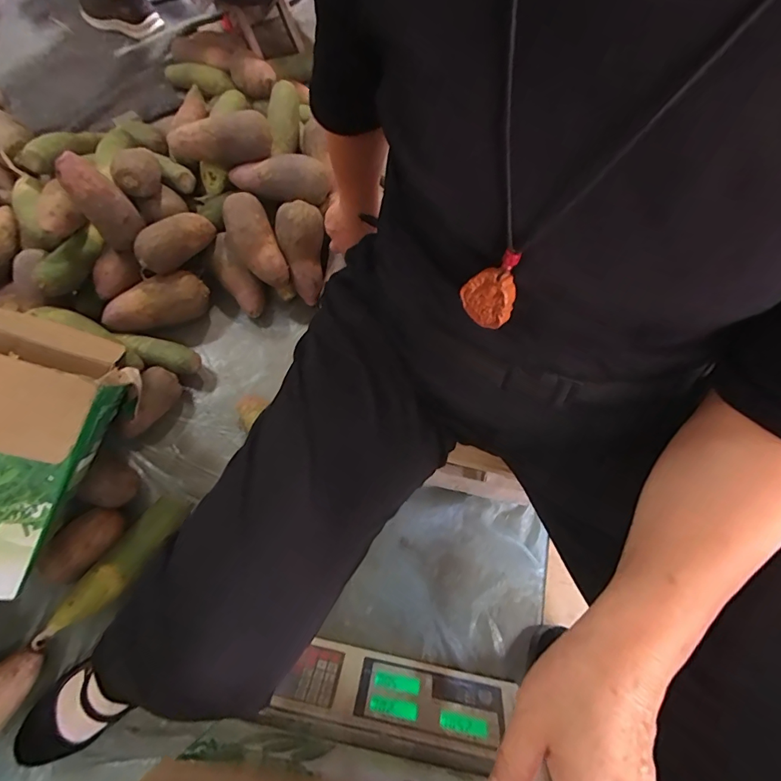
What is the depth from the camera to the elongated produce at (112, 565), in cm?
59.3
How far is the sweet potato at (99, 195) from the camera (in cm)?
68.1
